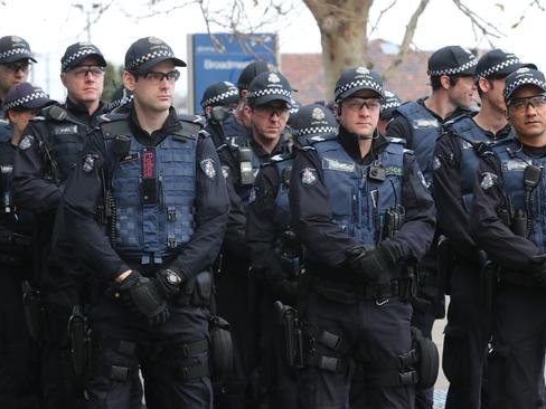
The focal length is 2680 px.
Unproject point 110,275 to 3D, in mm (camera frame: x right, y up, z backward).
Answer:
(-749, -327, -12317)

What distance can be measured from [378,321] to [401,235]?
429mm

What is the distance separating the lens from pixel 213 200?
12.9 metres

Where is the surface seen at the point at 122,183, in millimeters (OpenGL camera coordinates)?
(-716, 99, -12746)

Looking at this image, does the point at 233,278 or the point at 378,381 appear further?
the point at 233,278

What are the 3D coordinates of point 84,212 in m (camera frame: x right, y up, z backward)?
(-0.89, -0.04, -12.58)

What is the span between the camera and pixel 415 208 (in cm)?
1329

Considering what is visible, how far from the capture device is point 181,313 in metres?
12.6

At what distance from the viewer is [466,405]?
15.0m

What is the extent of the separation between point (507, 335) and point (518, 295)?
225mm

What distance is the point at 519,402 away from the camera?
43.6 feet

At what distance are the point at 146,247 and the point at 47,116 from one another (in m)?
2.63

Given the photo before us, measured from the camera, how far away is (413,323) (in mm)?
15441

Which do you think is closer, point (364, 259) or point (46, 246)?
point (364, 259)

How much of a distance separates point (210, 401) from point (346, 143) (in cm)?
152

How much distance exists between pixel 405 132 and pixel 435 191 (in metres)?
1.35

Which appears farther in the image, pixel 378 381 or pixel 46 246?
pixel 46 246

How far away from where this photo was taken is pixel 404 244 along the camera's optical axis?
12.8 meters

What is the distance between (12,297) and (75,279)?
1.41 meters

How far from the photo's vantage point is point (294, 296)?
15.1 m

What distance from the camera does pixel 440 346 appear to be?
22555mm
